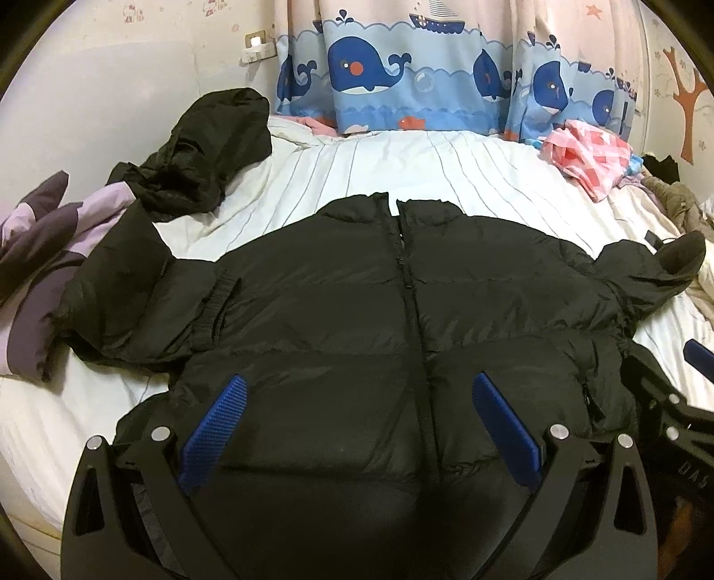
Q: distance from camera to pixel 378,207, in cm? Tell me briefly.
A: The camera is separated from pixel 378,207 by 38.8cm.
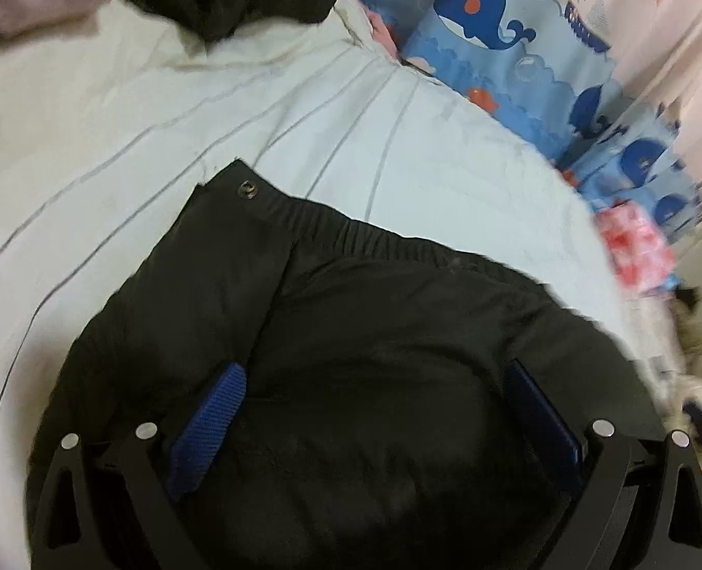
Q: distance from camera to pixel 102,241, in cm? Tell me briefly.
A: The camera is separated from pixel 102,241 by 13.0cm.
